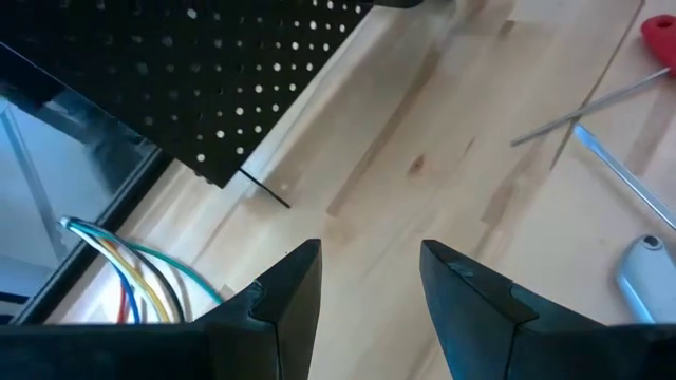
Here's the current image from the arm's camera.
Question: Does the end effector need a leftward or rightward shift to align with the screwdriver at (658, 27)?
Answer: right

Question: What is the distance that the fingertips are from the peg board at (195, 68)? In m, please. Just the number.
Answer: 0.216

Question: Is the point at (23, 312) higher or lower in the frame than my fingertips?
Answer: lower

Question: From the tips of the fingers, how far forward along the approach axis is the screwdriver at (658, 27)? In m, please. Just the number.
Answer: 0.148

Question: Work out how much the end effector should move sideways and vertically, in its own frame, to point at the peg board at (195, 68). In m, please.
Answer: left by 0.118 and up by 0.057

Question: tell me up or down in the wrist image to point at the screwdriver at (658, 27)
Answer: up

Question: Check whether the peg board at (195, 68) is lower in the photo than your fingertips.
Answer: no

